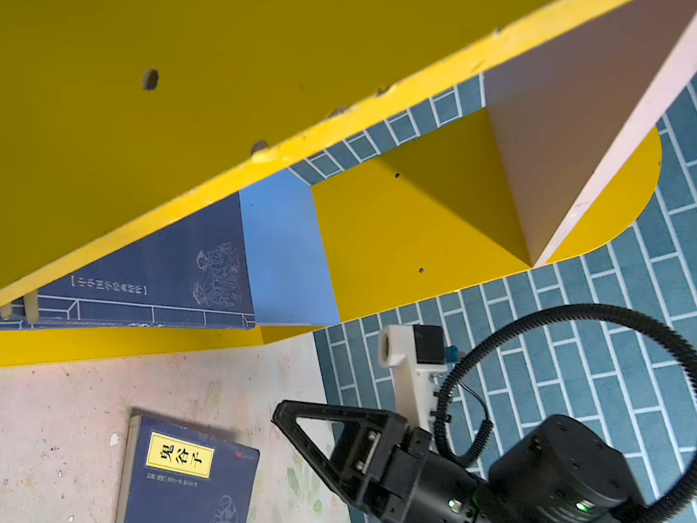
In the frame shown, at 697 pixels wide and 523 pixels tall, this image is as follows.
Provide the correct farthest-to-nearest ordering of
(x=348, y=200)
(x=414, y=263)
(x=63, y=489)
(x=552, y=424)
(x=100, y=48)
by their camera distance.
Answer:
(x=348, y=200), (x=414, y=263), (x=63, y=489), (x=552, y=424), (x=100, y=48)

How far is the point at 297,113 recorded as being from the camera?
4.39 inches

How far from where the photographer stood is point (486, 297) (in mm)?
861

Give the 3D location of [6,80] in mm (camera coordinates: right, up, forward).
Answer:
(-131, 65, 153)

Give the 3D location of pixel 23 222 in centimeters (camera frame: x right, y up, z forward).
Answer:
(-11.9, 1.4, 14.2)

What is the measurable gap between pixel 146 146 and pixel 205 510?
0.427m

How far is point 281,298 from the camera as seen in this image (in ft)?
1.504

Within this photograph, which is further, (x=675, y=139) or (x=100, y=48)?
(x=675, y=139)

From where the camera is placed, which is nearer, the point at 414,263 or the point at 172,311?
the point at 172,311

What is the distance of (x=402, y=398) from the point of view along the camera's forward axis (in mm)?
321

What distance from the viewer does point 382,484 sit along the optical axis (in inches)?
10.54

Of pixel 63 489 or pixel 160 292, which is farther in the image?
pixel 63 489

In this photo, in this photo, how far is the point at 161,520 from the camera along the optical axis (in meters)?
0.371

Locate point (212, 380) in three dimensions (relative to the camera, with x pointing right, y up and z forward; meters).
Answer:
(-0.180, -0.148, 0.526)

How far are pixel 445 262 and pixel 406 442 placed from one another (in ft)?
1.117

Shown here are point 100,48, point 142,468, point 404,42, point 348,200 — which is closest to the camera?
point 404,42

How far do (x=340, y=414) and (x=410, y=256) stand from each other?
34.2 centimetres

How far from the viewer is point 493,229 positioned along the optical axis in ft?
1.895

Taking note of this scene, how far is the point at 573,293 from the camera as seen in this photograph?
0.817 metres

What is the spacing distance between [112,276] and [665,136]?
2.945 feet

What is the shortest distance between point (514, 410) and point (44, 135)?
2.750ft

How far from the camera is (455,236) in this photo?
591 mm

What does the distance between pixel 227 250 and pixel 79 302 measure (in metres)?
0.145
